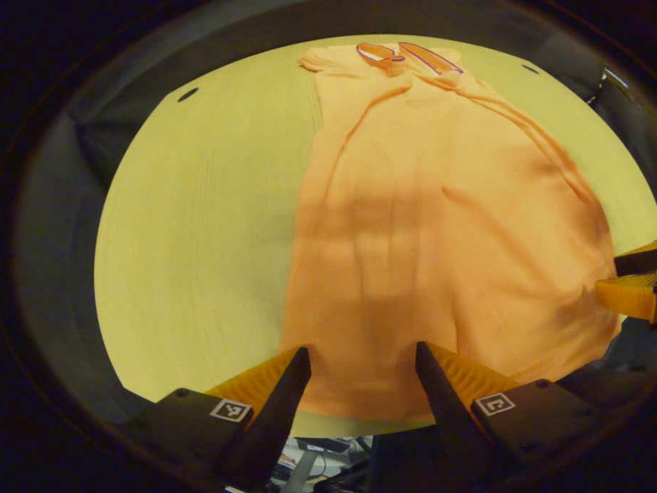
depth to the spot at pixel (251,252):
6 inches.
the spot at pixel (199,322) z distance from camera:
6 inches.
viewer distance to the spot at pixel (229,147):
8 inches.
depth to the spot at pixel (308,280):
6 inches.
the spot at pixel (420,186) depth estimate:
6 inches.
